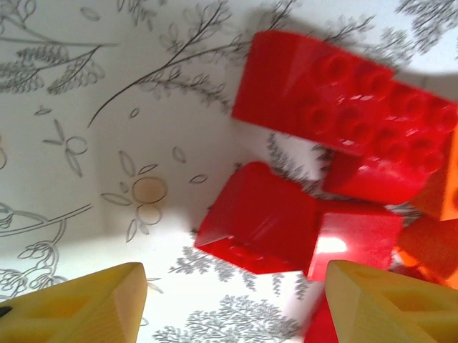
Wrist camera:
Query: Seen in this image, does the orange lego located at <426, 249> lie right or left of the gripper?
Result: right
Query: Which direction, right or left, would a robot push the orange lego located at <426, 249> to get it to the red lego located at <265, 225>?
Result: left
